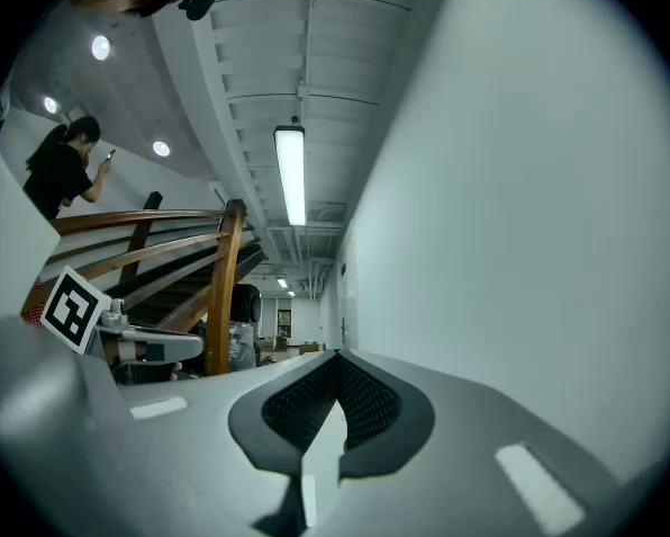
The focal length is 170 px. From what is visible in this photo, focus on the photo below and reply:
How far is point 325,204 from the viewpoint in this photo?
6.654 feet

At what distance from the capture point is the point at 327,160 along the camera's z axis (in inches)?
56.32

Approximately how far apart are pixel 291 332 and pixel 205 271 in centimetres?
324.3

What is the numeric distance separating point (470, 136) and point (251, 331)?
96.55 inches

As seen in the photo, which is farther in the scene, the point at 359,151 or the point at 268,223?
the point at 268,223

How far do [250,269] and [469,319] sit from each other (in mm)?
2460

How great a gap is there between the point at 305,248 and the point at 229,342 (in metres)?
1.870

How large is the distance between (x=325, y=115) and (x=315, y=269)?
2630 mm

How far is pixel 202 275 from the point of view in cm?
151.6

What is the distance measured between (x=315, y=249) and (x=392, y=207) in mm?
2279

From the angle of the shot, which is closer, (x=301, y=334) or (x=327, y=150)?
(x=327, y=150)

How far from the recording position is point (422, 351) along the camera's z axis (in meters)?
0.562

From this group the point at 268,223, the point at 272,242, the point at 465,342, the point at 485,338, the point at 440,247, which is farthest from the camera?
the point at 272,242

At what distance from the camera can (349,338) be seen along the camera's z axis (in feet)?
5.995

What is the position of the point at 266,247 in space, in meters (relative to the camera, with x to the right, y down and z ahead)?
(-1.098, -0.346, 2.654)

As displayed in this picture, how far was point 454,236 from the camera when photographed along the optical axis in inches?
17.09

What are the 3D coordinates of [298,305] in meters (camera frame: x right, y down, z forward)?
(-0.985, 0.998, 4.497)

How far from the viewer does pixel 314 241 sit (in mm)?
2728

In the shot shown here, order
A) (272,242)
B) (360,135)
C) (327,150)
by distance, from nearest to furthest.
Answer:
(360,135), (327,150), (272,242)

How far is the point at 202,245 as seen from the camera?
6.754 feet

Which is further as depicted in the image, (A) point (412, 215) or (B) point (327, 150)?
(B) point (327, 150)

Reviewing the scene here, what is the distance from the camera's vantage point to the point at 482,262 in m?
0.342

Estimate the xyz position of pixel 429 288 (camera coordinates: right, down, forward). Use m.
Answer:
(0.331, 0.070, 0.548)
